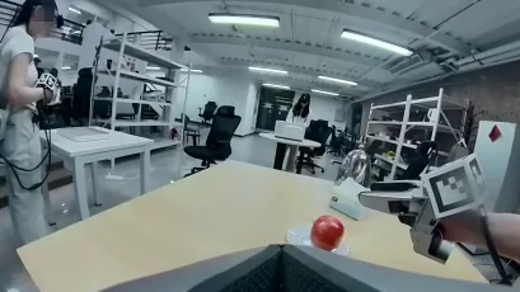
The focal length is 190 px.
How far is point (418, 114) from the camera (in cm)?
339.0
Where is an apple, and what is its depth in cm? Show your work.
Pixel: (327, 231)
Edge pixels: (311, 227), (343, 238)
Size in pixels = sqrt((343 - 311)^2 + (238 - 227)^2) = 34 px
Actual size: about 7.2 cm
Depth = focal length * actual size / size in pixels = 190 * 7.2 / 34 = 40.2 cm
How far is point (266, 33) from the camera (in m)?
3.707
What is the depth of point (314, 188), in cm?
84.9
